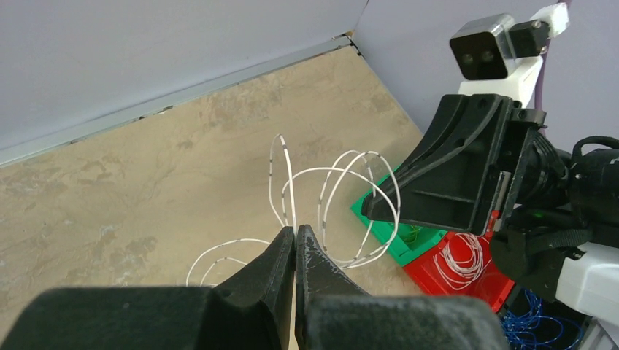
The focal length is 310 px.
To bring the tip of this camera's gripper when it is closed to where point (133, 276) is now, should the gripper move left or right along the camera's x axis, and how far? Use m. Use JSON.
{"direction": "left", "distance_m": 0.227}

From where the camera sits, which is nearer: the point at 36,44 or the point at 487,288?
the point at 36,44

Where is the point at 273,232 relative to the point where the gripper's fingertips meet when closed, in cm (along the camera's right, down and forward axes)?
(-5.4, 5.8, 32.5)

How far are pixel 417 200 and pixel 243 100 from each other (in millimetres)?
409

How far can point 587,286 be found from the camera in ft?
0.800

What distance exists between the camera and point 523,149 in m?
0.215

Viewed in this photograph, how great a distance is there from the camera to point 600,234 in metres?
0.240

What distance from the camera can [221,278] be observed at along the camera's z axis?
0.430 m

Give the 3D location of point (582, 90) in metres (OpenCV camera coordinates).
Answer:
(0.365, -0.119, 0.423)

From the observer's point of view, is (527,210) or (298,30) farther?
(298,30)

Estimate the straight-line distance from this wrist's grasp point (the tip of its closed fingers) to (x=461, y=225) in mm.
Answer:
142

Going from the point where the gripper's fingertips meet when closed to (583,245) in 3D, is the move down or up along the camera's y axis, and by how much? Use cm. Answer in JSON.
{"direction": "down", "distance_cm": 3.0}

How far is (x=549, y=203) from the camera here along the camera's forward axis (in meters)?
0.263

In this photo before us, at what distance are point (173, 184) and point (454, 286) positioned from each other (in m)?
0.471

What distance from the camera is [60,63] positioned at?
0.383 meters

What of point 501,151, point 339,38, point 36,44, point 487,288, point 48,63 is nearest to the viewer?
point 501,151

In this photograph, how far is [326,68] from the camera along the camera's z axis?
0.631 metres

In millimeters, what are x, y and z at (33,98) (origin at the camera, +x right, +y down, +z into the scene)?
(-363, -103, 402)

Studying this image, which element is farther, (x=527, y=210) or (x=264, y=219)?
(x=264, y=219)

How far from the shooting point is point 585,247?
251 mm

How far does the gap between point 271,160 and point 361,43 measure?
0.371 meters

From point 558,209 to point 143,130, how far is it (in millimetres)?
529

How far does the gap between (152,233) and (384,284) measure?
0.349 metres

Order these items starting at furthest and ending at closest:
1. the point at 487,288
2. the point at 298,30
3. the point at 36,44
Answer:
the point at 298,30 → the point at 487,288 → the point at 36,44

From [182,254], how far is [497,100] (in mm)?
406

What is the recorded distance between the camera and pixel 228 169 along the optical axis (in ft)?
1.619

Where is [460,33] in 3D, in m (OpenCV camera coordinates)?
(0.115, -0.114, 0.244)
